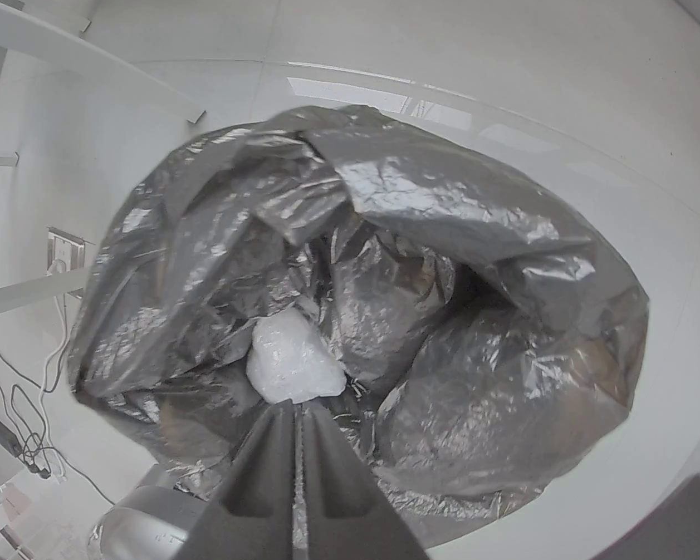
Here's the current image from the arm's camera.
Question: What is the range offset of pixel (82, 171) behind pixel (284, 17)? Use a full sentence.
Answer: How much farther pixel (82, 171) is than pixel (284, 17) from the camera: 0.046 metres.

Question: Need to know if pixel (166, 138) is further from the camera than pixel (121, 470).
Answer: No

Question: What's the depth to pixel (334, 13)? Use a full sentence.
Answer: Pixel (334, 13) has a depth from the camera of 0.293 metres.

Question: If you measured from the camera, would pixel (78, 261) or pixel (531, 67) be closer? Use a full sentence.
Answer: Looking at pixel (78, 261) and pixel (531, 67), the camera sits closer to pixel (531, 67).

